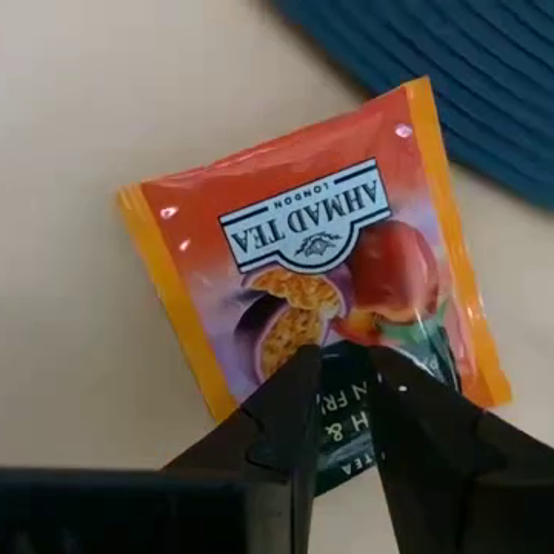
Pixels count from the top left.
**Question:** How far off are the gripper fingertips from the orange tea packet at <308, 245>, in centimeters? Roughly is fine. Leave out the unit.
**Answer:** 3

